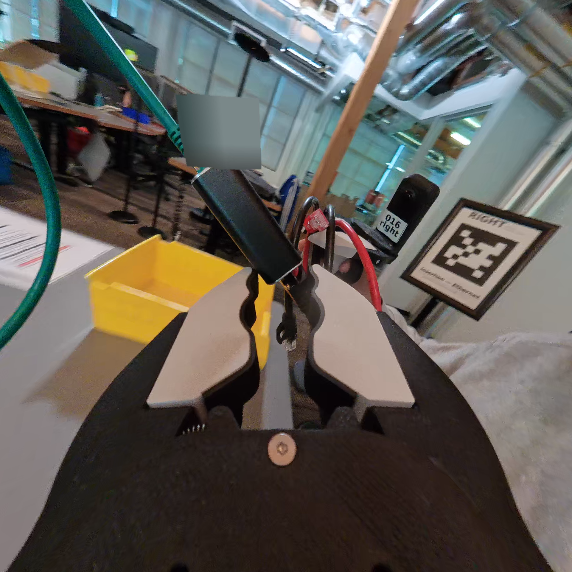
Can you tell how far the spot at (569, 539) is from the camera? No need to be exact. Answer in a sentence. The range from the camera to the spot at (569, 539) is 7 in.
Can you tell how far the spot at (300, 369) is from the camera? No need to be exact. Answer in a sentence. The range from the camera to the spot at (300, 369) is 19 in.
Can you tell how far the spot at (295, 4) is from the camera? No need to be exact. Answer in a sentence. The range from the camera to the spot at (295, 4) is 126 in.
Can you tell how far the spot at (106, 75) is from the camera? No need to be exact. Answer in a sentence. The range from the camera to the spot at (106, 75) is 165 in.
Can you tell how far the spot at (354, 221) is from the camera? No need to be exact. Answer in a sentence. The range from the camera to the spot at (354, 221) is 12 in.
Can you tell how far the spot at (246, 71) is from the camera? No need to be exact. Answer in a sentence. The range from the camera to the spot at (246, 71) is 101 in.
